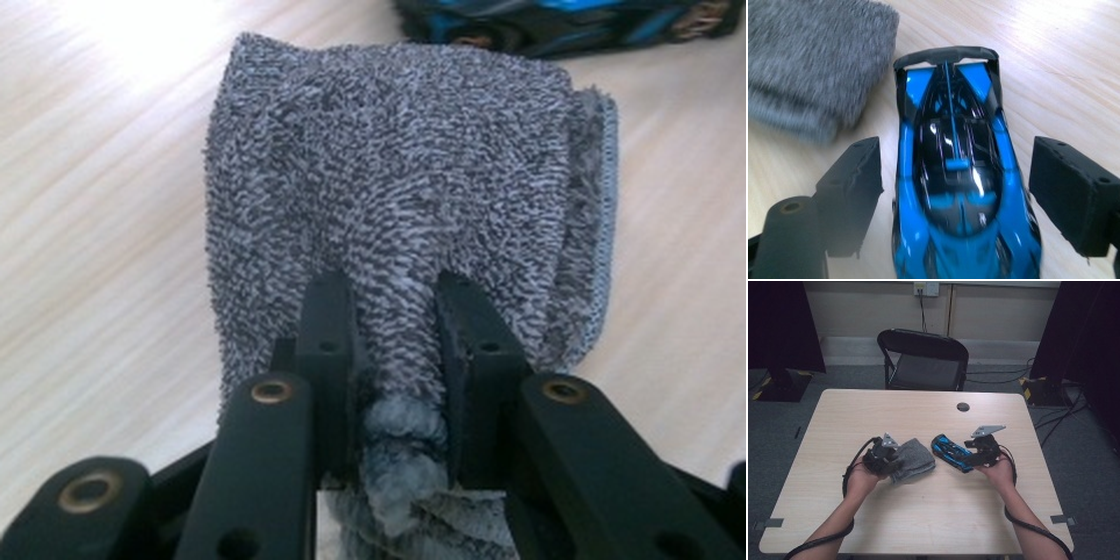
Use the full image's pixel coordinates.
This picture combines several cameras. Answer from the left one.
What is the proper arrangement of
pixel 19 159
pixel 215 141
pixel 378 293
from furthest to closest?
1. pixel 19 159
2. pixel 215 141
3. pixel 378 293

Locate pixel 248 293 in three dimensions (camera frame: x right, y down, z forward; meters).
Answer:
(-0.028, 0.003, 0.113)

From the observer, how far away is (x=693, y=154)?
0.191m

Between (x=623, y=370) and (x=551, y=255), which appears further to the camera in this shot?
(x=623, y=370)

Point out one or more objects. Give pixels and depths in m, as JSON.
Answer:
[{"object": "cloth", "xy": [392, 149], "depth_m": 0.107}]

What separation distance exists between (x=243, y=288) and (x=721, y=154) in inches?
7.08

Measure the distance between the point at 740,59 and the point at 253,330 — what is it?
0.219 m

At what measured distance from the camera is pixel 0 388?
149 millimetres

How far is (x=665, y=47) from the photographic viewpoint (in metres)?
0.210

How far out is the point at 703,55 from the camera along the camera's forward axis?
0.209 m

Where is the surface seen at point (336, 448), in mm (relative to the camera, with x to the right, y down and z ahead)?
(-6, 25, 76)

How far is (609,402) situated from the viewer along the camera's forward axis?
0.225ft

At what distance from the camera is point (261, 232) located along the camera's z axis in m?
0.112

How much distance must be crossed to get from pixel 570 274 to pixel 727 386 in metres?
0.082

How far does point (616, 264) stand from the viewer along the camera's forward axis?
173 millimetres

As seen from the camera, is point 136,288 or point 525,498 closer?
point 525,498

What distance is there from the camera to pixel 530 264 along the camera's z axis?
104mm

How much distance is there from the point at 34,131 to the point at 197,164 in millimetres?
68
